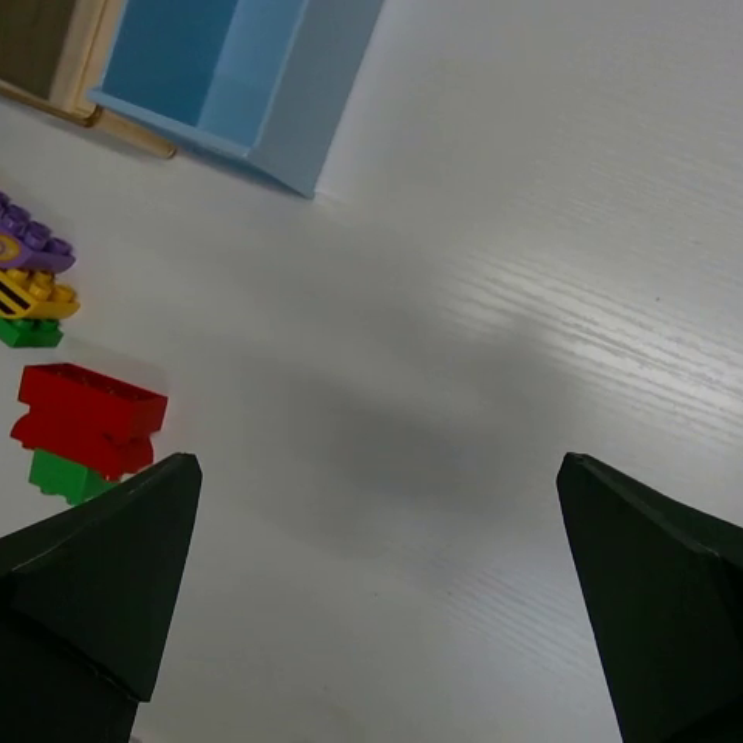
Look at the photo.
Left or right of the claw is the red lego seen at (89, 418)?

Left.

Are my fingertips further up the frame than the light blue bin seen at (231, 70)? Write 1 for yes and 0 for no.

0.

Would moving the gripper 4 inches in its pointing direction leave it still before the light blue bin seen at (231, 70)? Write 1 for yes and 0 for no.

1

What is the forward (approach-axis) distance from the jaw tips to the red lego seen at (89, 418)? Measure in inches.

~3.9 inches.

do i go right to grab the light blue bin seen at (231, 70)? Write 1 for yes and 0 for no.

0

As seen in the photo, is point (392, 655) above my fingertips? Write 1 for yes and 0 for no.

0.

